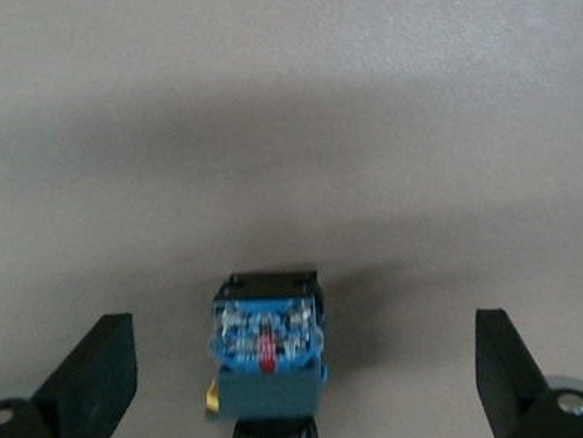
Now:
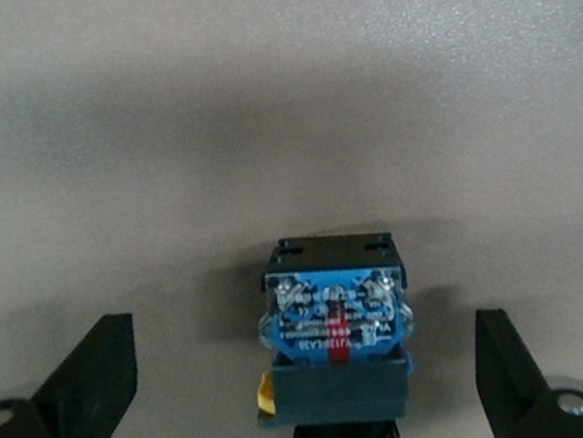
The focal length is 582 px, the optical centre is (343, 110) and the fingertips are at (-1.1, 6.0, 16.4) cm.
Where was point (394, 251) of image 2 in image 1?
[316, 286]
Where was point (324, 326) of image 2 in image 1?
[256, 343]
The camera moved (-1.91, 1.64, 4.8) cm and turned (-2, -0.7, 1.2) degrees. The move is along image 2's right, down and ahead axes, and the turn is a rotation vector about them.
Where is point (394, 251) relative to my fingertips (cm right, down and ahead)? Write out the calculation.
Same point in image 1: (316, 286)
Lens distortion: small
With the camera's turn undone = (316, 286) rotated by (2, 0.7, -1.2) degrees = (327, 264)
Shift in x = 327 - 394 = -67 px
Pixels from centre = 327 - 343 = -16 px
Depth = (focal length * move right - pixels from centre * move ahead) / shift = (582 * (-1.91) - (-16) * 4.8) / (-67) = (-1111.62 - (-76.8)) / (-67) = -1034.82 / (-67) = 15.4 cm
Right of the camera = (x - centre x) * depth / focal length = (394 - 343) * 15.4 / 582 = 1.3 cm
Down from the camera = (y - centre y) * depth / focal length = (251 - 110) * 15.4 / 582 = 3.7 cm
Offset = (right, down, depth) - fingertips = (1.3, 3.7, 15.4) - (-1.1, 6.0, 16.4) = (2.4, -2.3, -1.0) cm
Between the fingers? no
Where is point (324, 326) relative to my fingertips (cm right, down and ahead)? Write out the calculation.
Same point in image 1: (256, 343)
Lens distortion: small
With the camera's turn undone = (256, 343) rotated by (2, 0.7, -1.2) degrees = (269, 321)
Shift in x = 269 - 324 = -55 px
Pixels from centre = 269 - 343 = -74 px
Depth = (focal length * move right - pixels from centre * move ahead) / shift = (582 * (-1.91) - (-74) * 4.8) / (-55) = (-1111.62 - (-355.2)) / (-55) = -756.42 / (-55) = 13.8 cm
Right of the camera = (x - centre x) * depth / focal length = (324 - 343) * 13.8 / 582 = -0.5 cm
Down from the camera = (y - centre y) * depth / focal length = (326 - 110) * 13.8 / 582 = 5.1 cm
Offset = (right, down, depth) - fingertips = (-0.5, 5.1, 13.8) - (-1.1, 6.0, 16.4) = (0.6, -0.9, -2.6) cm
Between the fingers? maybe
